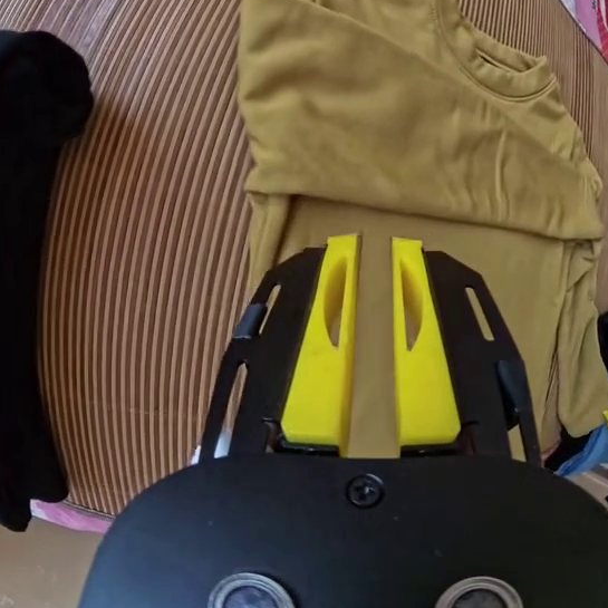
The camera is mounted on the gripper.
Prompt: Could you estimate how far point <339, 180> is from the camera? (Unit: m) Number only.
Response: 0.25

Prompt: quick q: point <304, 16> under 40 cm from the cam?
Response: Yep.

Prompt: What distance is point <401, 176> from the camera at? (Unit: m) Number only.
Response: 0.26

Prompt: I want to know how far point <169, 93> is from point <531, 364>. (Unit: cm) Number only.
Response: 55

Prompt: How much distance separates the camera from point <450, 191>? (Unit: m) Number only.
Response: 0.28

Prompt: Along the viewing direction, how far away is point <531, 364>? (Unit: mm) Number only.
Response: 390

